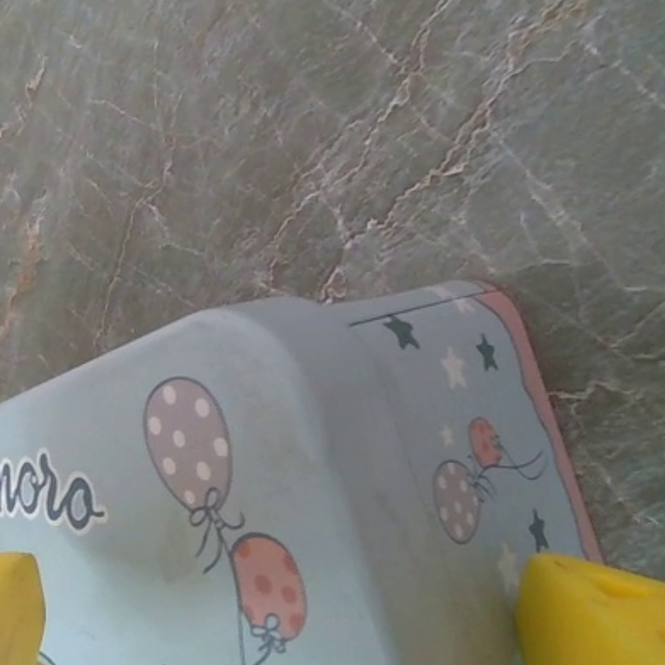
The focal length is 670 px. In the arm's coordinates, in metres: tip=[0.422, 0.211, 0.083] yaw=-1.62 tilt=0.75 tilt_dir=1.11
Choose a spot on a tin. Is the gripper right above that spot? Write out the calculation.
Tin: at (289, 494)
Spot straight below the gripper: (280, 584)
Offset right in the image ≈ 0.011 m
Offset up in the image ≈ 0.021 m
Image right, in the arm's axes = (cos(yaw), sin(yaw)) = (cos(-1.62), sin(-1.62)) = (-0.049, -0.999)
Image up, in the arm's axes = (-sin(yaw), cos(yaw)) = (0.999, -0.049)
Move = offset right × image right + offset up × image up = 0.011 × (-0.049, -0.999) + 0.021 × (0.999, -0.049) = (0.020, -0.012) m
New position = tip + move = (0.422, 0.211) + (0.020, -0.012) = (0.442, 0.199) m
Distance to move = √(0.020² + (-0.012)²) = 0.023 m
Lined up (within 0.02 m)? 0.023 ≥ 0.02, so no
